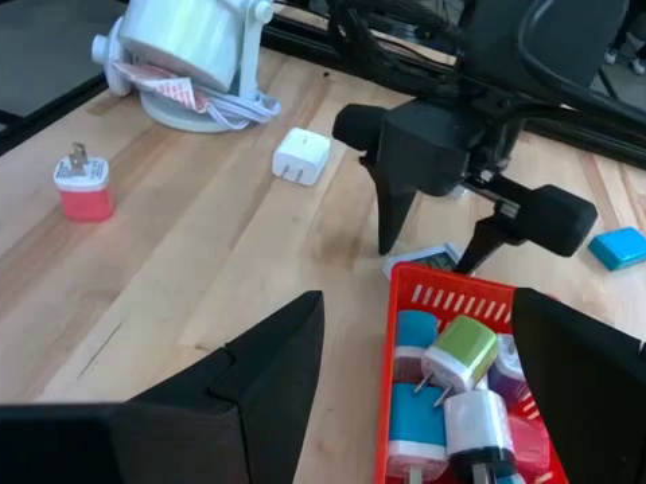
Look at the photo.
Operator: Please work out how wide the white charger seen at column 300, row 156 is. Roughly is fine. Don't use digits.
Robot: forty millimetres
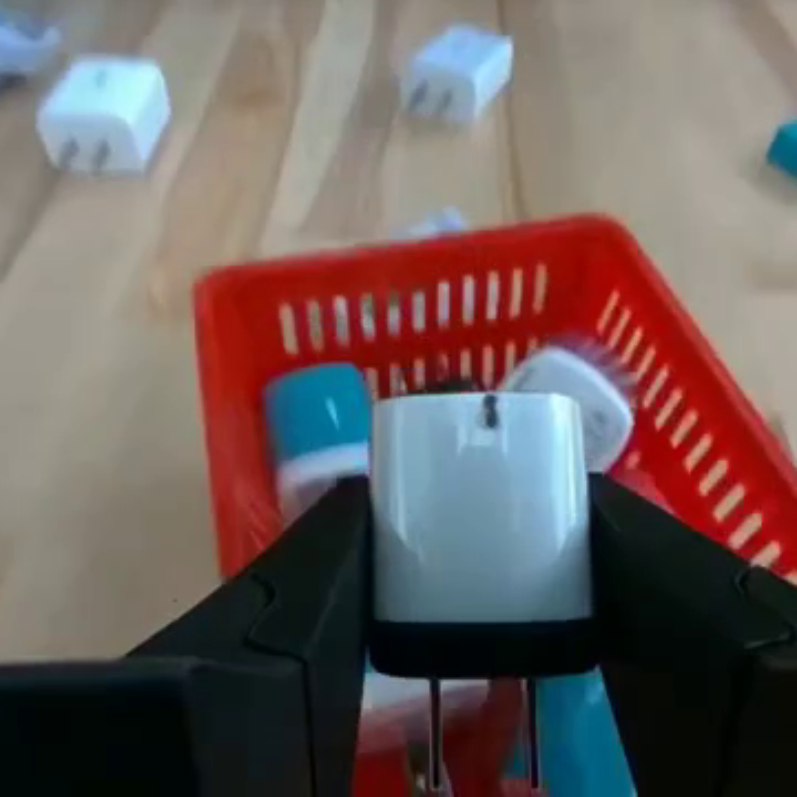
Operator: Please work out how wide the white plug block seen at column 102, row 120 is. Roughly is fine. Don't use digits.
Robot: forty-nine millimetres
